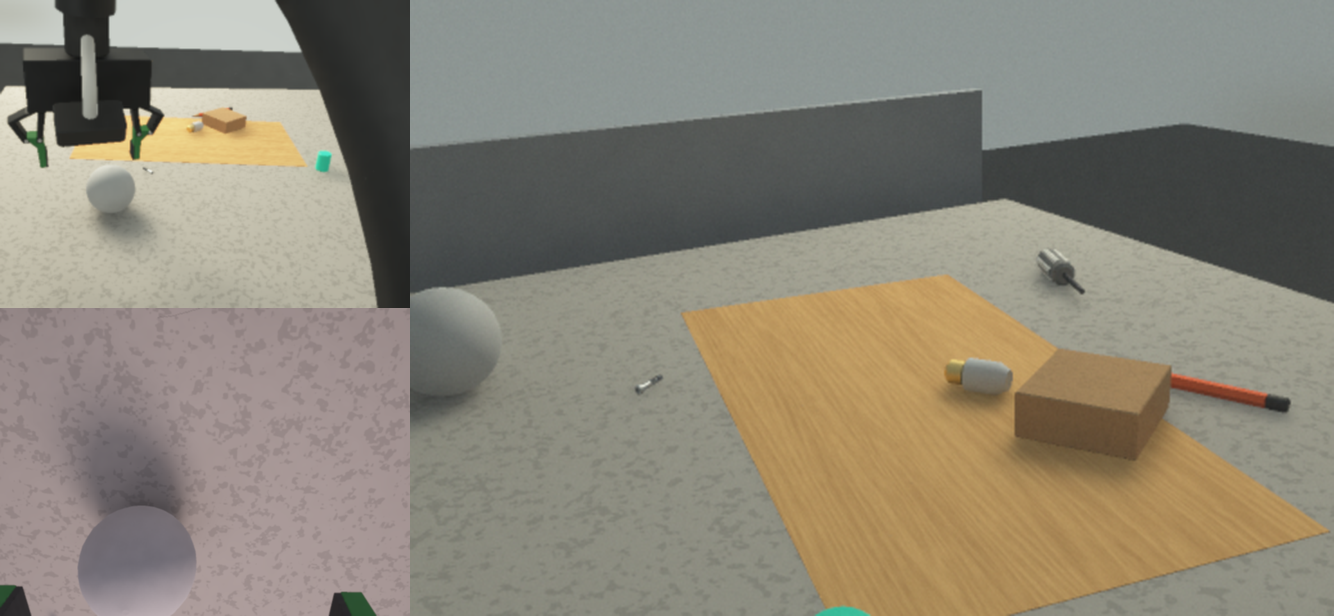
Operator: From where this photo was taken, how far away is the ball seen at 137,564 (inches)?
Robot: 6.4
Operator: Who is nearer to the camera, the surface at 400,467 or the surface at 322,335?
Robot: surface at 322,335
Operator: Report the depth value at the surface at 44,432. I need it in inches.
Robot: 7.8
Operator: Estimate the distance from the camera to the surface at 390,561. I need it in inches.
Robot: 9.4
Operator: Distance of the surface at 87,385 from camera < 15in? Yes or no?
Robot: Yes.
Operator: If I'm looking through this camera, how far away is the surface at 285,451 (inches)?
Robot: 7.9
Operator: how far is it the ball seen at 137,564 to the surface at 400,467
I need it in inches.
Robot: 6.9
